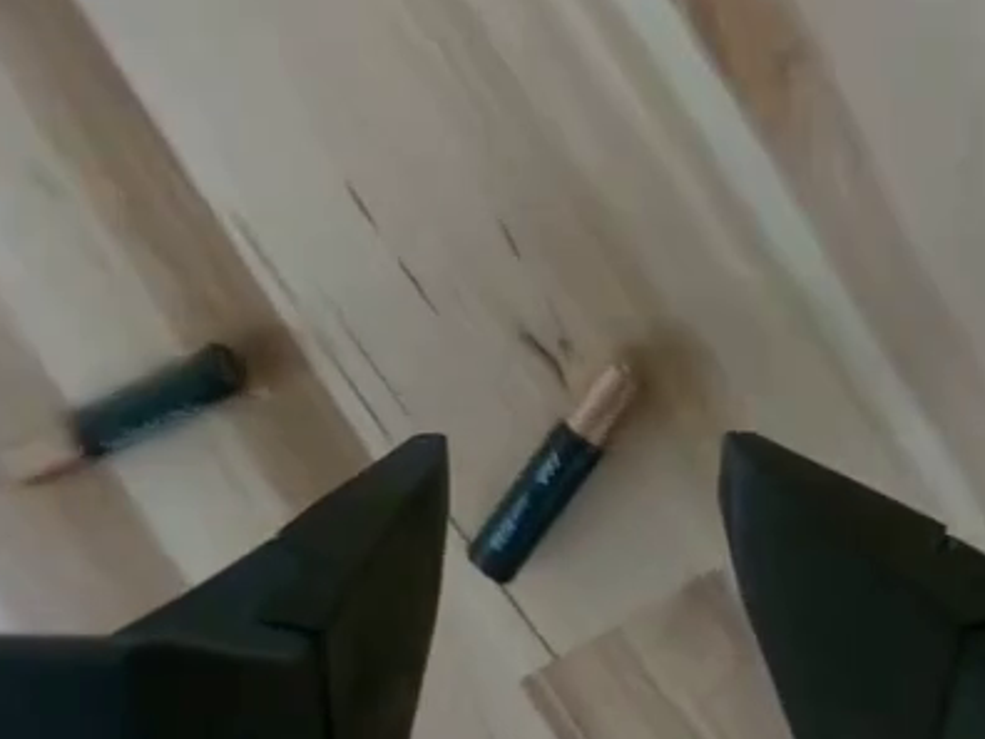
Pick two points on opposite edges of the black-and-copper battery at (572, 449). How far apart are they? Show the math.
True size ~ 4.7 cm
Opposite edges: (482, 571), (630, 372)
Size in the image = sqrt((630 - 482)**2 + (571 - 372)**2) = 248 px
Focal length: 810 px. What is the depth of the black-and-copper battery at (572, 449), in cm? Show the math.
Depth = focal length * true size / size in the image = 810 * 4.7 / 248 = 15.4 cm
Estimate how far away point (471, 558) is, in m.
0.154
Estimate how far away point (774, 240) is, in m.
0.148
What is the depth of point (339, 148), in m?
0.151
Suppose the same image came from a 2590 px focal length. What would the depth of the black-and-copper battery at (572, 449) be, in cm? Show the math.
Depth = focal length * true size / size in the image = 2590 * 4.7 / 248 = 49.1 cm
